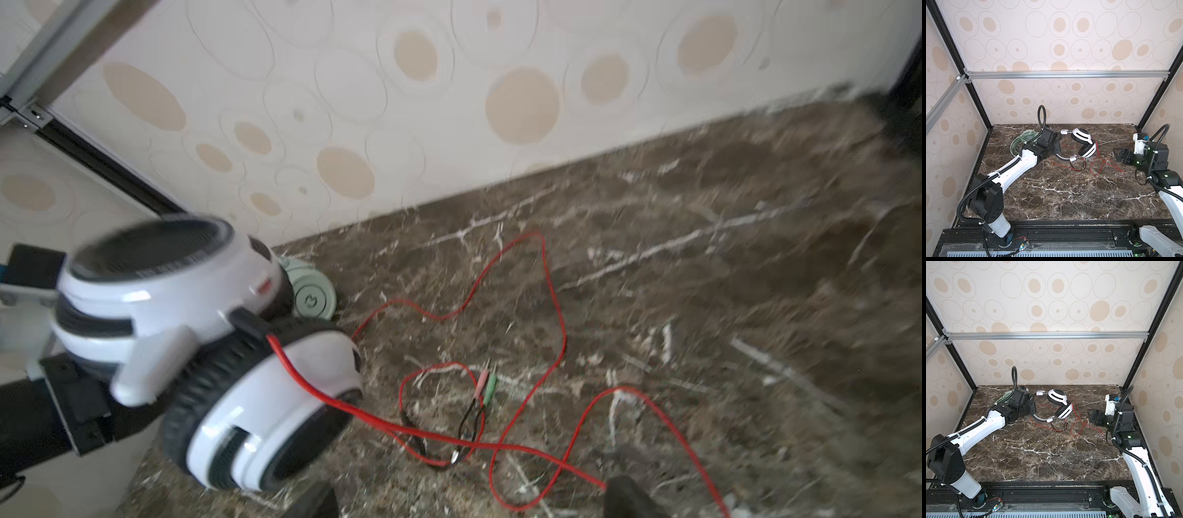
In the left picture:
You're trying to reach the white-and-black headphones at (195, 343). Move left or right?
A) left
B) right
A
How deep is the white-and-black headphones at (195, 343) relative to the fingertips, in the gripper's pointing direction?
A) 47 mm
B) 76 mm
B
